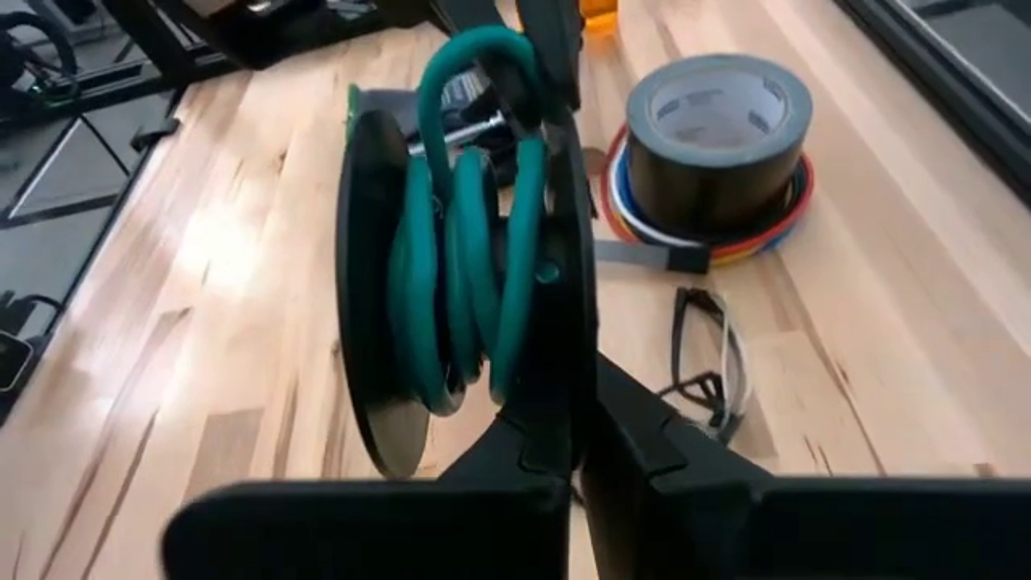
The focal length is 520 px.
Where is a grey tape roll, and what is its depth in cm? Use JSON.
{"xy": [720, 107], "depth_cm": 35.4}
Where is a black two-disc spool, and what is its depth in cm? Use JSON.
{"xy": [392, 416], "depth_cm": 9.8}
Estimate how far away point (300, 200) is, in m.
0.48
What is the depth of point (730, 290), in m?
0.32
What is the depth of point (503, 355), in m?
0.09
